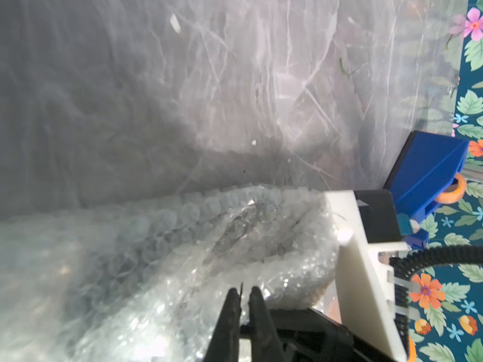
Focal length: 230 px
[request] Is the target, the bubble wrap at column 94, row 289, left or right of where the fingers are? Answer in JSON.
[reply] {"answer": "left"}
